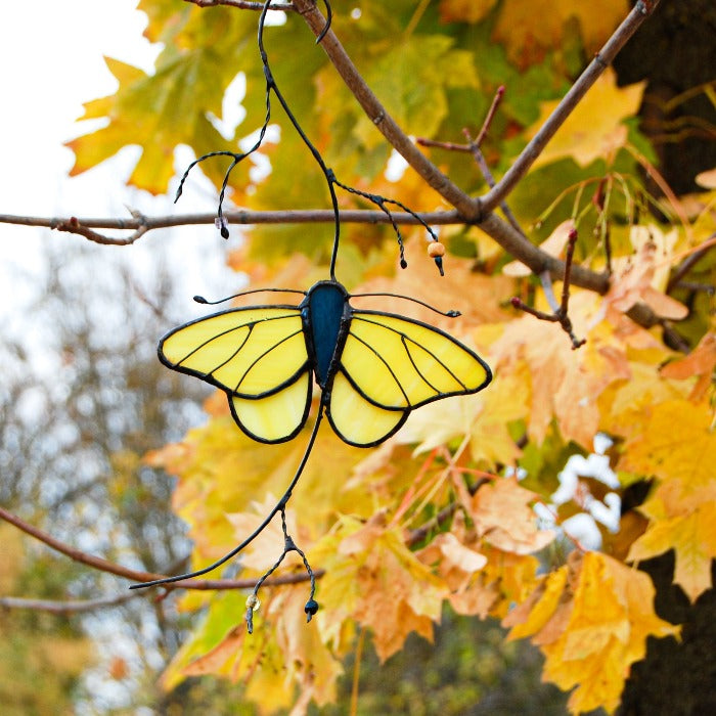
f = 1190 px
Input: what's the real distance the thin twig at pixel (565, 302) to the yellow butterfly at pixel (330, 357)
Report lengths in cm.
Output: Approximately 14.8 cm.
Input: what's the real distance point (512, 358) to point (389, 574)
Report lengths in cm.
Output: Approximately 14.2 cm.
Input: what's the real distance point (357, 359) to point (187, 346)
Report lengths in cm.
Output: Approximately 6.6 cm.
